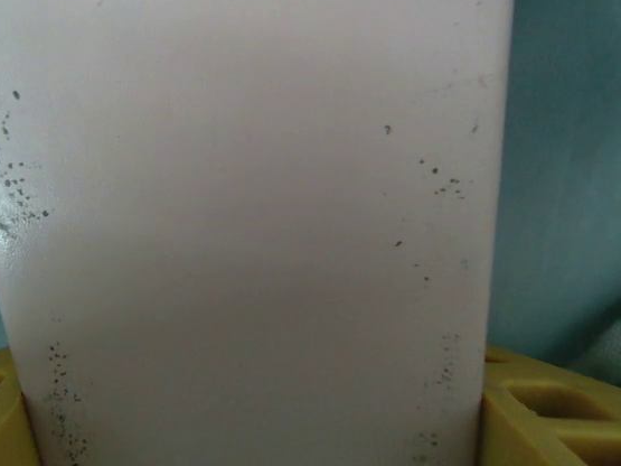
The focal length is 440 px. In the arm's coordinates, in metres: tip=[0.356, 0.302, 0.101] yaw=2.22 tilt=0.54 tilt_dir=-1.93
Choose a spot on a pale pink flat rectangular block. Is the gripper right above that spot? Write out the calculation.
Pale pink flat rectangular block: pixel (231, 176)
Where the gripper would land: (263, 353)
Offset right in the picture ≈ 0.007 m, ignoring height (the point only appears left of the landing spot because of the viewpoint)
Offset up in the picture ≈ 0.037 m
Picture right, in the arm's axes = (cos(yaw), sin(yaw)) = (cos(2.22), sin(2.22)) = (-0.605, 0.797)
Picture up, in the arm's axes = (-sin(yaw), cos(yaw)) = (-0.797, -0.605)
Move = offset right × picture right + offset up × picture up = 0.007 × (-0.605, 0.797) + 0.037 × (-0.797, -0.605) = (-0.034, -0.017) m
Target = tip + move = (0.356, 0.302) + (-0.034, -0.017) = (0.322, 0.285) m
Distance to move = √((-0.034)² + (-0.017)²) = 0.038 m
Lined up (within 0.02 m)? 0.038 ≥ 0.02, so no
